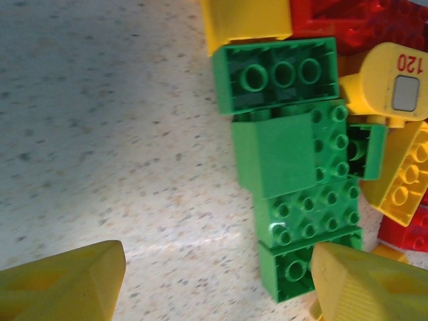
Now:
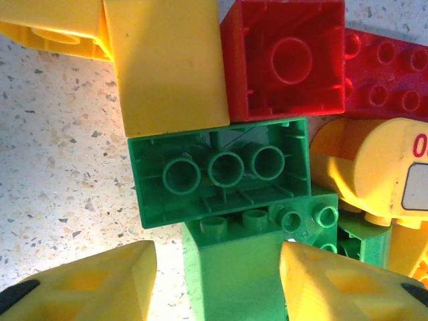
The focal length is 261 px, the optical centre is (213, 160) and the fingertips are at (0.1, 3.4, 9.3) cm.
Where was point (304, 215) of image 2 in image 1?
[324, 113]
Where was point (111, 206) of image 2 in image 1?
[190, 112]
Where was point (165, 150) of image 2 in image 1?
[240, 62]
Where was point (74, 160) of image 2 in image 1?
[165, 74]
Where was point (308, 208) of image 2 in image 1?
[327, 109]
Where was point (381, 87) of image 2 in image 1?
[379, 26]
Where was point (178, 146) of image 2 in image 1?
[249, 60]
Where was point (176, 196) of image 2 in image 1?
[248, 93]
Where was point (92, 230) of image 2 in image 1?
[177, 131]
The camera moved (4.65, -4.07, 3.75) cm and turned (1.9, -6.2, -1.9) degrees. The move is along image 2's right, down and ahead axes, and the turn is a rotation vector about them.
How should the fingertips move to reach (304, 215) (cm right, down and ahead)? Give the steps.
Same point in image 1: (324, 113)
Lens distortion: small
With the camera's turn undone = (324, 113) rotated by (-1.9, 6.2, 1.9) degrees = (360, 124)
Shift in y = 124 - 215 = -91 px
Pixels from centre = 124 - 160 = -36 px
Depth = (focal length × move down - pixels from centre × move ahead) / shift = (261 × (-4.07) - (-36) × 3.75) / (-91) = (-1062.27 - (-135)) / (-91) = -927.27 / (-91) = 10.2 cm
Right of the camera = (x - centre x) × depth / focal length = (304 - 213) × 10.2 / 261 = 3.6 cm
Down from the camera = (y - centre y) × depth / focal length = (215 - 160) × 10.2 / 261 = 2.1 cm
Offset = (right, down, depth) - fingertips = (3.6, 2.1, 10.2) - (0.1, 3.4, 9.3) = (3.5, -1.3, 0.9) cm
If I closed now, would that point be between the fingertips? maybe
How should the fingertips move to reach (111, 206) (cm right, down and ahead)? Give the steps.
Same point in image 1: (190, 112)
Lens distortion: small
With the camera's turn undone = (190, 112) rotated by (-1.9, 6.2, 1.9) degrees = (220, 121)
Shift in x = 220 - 111 = 109 px
Pixels from centre = 220 - 213 = 7 px
Depth = (focal length × move right - pixels from centre × move ahead) / shift = (261 × 4.65 - 7 × 3.75) / 109 = (1213.65 - 26.25) / 109 = 1187.4 / 109 = 10.9 cm
Right of the camera = (x - centre x) × depth / focal length = (111 - 213) × 10.9 / 261 = -4.3 cm
Down from the camera = (y - centre y) × depth / focal length = (206 - 160) × 10.9 / 261 = 1.9 cm
Offset = (right, down, depth) - fingertips = (-4.3, 1.9, 10.9) - (0.1, 3.4, 9.3) = (-4.4, -1.5, 1.6) cm
If I closed now, would that point be between the fingertips? no
